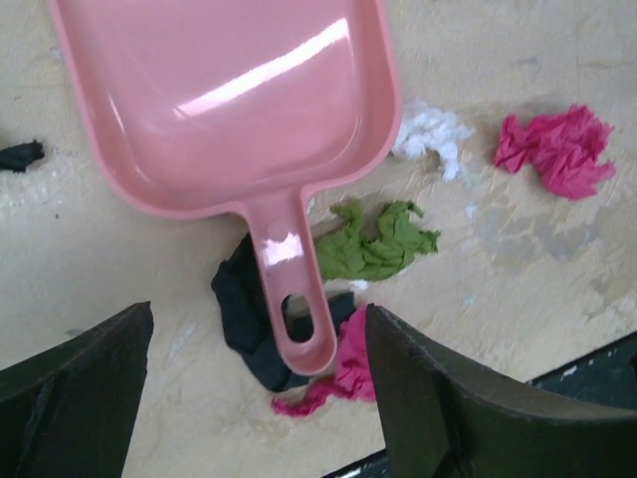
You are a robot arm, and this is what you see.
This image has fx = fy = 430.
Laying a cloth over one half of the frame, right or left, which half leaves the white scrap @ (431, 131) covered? Right
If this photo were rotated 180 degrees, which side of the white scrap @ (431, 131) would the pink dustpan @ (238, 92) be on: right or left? Right
